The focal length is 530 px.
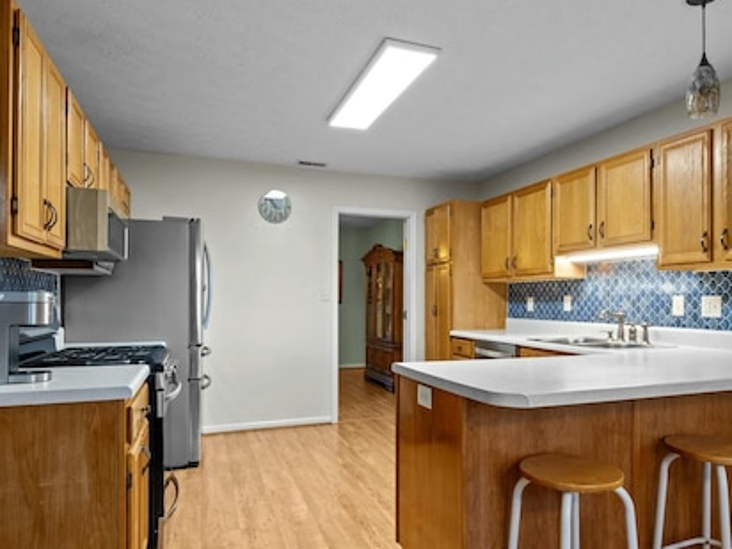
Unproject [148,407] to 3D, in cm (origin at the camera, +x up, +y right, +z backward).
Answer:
(-58, -94, -234)

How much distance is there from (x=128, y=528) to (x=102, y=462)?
0.26m

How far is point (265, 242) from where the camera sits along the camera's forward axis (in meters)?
4.83

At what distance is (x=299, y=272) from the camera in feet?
16.1

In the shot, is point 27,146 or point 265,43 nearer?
point 27,146

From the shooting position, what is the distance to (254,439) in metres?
4.39

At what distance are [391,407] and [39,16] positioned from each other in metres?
4.48

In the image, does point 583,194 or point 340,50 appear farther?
point 583,194

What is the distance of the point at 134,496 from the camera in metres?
1.84

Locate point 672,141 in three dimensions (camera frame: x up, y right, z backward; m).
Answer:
(0.74, 1.72, -2.91)

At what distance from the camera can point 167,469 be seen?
3.61m

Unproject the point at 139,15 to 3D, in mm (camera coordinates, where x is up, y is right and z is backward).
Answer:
(1129, -983, -2443)

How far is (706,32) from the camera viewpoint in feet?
7.97

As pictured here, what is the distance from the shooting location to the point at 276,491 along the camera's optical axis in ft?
10.5

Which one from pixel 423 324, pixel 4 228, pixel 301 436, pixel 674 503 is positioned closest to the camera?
pixel 4 228

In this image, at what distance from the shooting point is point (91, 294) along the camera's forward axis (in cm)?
351

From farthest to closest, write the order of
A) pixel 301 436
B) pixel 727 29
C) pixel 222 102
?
1. pixel 301 436
2. pixel 222 102
3. pixel 727 29

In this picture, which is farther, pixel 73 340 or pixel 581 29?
pixel 73 340

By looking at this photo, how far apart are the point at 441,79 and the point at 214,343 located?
9.58 feet

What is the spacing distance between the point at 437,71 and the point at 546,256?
69.2 inches

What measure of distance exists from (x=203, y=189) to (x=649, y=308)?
3643 millimetres

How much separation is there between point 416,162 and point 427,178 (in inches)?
24.1

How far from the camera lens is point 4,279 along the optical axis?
2.56 m
